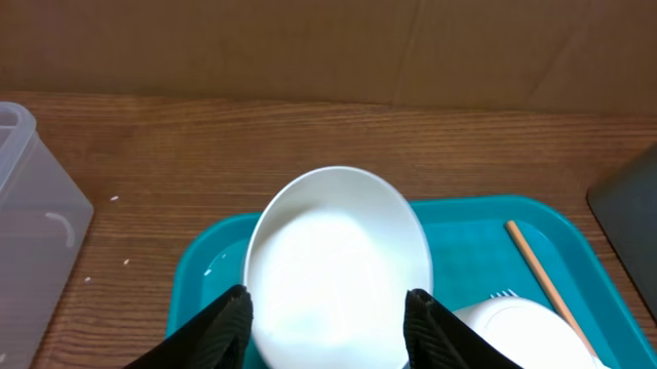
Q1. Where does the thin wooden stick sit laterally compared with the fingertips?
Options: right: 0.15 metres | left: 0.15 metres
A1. right: 0.15 metres

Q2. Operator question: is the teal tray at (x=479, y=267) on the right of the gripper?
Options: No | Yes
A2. Yes

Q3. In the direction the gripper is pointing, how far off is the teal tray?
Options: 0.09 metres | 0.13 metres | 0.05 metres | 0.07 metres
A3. 0.13 metres

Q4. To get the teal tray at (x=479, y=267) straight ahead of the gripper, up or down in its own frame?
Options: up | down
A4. down

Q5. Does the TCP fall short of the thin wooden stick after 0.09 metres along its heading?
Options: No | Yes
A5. Yes

